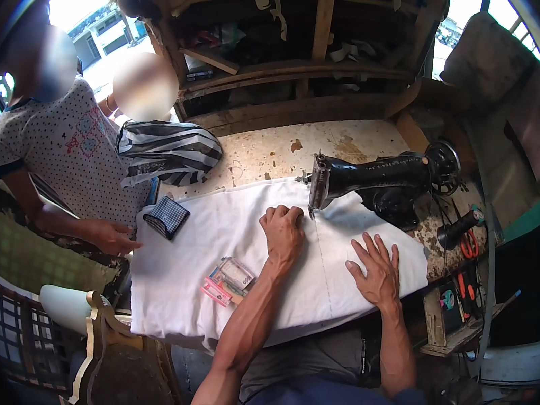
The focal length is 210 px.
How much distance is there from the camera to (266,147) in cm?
61.7

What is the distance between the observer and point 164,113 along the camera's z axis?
0.520 metres

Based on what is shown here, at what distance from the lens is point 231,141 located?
643 mm

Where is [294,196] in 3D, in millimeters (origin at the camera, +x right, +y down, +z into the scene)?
(61, -14, 521)

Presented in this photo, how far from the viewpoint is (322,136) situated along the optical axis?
621 mm

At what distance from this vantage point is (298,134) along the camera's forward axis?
63.2cm

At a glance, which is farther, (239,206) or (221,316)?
(239,206)

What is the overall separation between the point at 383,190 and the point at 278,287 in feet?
1.176

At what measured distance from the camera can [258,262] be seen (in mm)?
442

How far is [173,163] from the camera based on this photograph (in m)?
0.477

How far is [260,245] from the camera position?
0.467 meters

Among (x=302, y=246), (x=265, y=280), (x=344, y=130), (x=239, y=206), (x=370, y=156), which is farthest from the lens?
(x=344, y=130)

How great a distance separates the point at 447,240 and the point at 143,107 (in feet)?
3.148

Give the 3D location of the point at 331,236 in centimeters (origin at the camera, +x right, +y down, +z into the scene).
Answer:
(14.3, 7.7, 45.9)

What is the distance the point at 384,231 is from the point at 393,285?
14.2cm

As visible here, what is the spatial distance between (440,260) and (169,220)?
28.54 inches

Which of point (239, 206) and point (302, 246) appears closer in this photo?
point (302, 246)

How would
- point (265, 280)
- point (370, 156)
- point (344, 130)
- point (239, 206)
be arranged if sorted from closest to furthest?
point (265, 280) < point (239, 206) < point (370, 156) < point (344, 130)

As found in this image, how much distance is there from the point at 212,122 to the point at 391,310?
80.4 cm

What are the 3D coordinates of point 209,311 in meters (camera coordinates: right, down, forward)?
(-0.130, 0.228, 0.381)

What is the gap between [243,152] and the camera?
0.615 meters

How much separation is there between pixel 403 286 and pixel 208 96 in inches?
31.81

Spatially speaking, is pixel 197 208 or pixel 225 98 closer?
pixel 197 208
